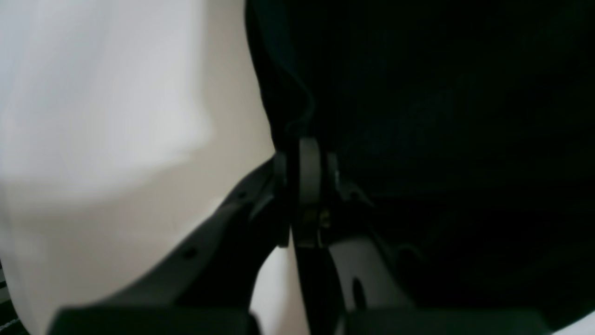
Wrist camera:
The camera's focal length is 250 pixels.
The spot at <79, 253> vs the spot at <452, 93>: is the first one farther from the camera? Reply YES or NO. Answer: YES
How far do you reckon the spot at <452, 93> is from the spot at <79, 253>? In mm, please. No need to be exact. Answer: 300 mm
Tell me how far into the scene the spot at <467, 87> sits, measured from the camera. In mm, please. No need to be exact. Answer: 137 mm
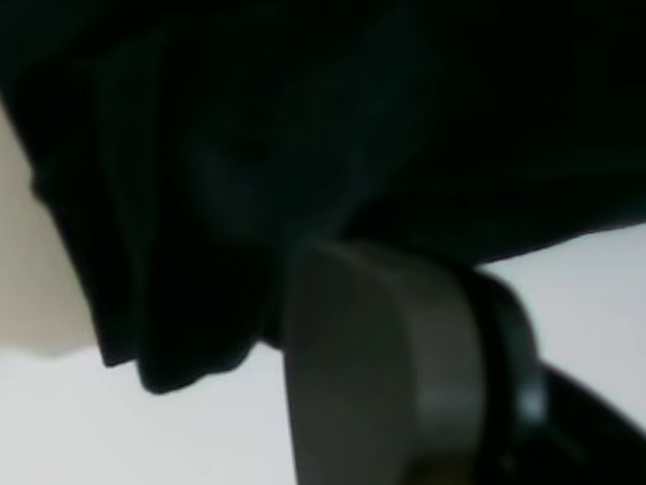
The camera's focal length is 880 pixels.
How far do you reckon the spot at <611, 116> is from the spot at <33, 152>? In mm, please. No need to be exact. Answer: 99 mm
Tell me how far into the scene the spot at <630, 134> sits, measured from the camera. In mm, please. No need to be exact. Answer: 162 mm
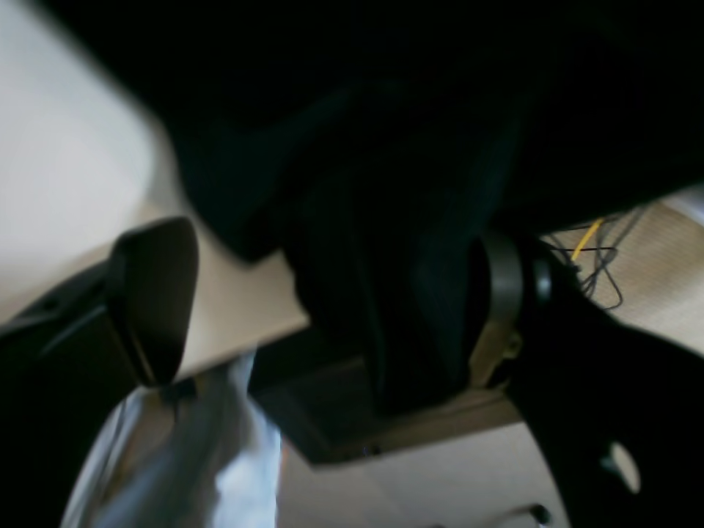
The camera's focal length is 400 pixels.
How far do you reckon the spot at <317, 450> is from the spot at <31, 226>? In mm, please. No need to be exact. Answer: 608 mm
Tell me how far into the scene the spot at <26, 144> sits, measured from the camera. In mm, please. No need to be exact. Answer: 107 mm
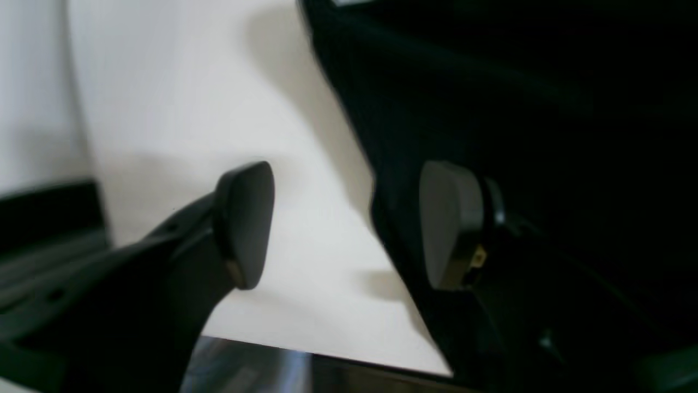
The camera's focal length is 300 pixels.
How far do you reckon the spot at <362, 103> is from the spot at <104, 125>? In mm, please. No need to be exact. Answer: 259 mm
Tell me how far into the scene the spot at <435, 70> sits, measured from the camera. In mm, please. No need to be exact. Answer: 152 mm
